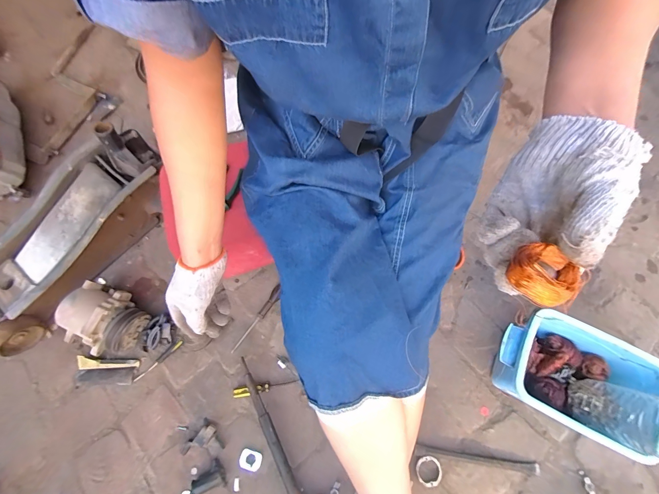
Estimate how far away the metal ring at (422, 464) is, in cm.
65.6
